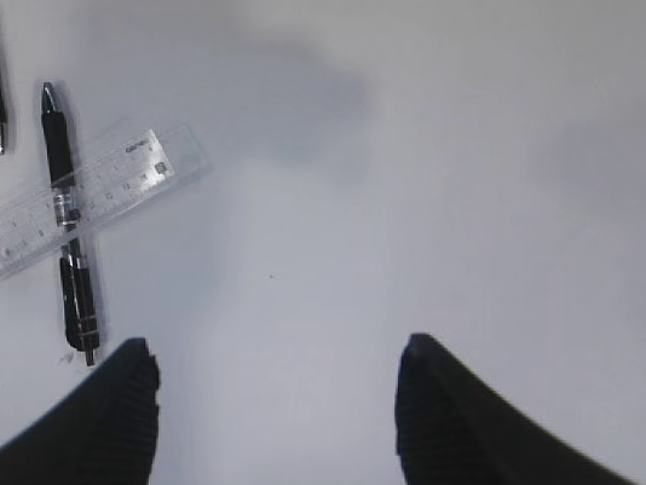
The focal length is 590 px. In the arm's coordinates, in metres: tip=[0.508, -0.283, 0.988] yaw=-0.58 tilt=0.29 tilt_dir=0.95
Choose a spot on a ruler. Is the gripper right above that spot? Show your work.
Ruler: at (36, 220)
Spot straight below the gripper: (262, 226)
Gap right in the picture ≈ -0.115 m
Gap up in the picture ≈ 0.005 m
Picture right, in the arm's axes = (cos(yaw), sin(yaw)) = (cos(-0.58), sin(-0.58)) = (0.836, -0.548)
Picture up, in the arm's axes = (-sin(yaw), cos(yaw)) = (0.548, 0.836)
Move = gap right × picture right + gap up × picture up = -0.115 × (0.836, -0.548) + 0.005 × (0.548, 0.836) = (-0.093, 0.067) m
New position = tip + move = (0.508, -0.283) + (-0.093, 0.067) = (0.415, -0.216) m
Length of the move = √((-0.093)² + 0.067²) = 0.115 m
Lined up (within 0.02 m)? 0.115 ≥ 0.02, so no
